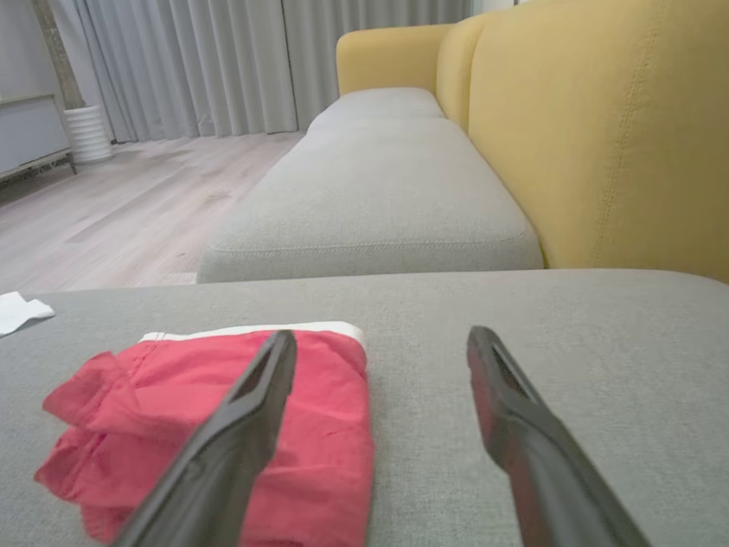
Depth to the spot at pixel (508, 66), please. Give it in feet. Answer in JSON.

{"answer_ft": 3.3}

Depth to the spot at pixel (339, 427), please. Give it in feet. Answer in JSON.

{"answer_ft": 0.7}

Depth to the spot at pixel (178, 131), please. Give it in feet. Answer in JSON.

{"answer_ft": 12.7}

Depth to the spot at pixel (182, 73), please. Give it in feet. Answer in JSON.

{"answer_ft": 11.9}

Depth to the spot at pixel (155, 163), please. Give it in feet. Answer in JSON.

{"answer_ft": 9.9}

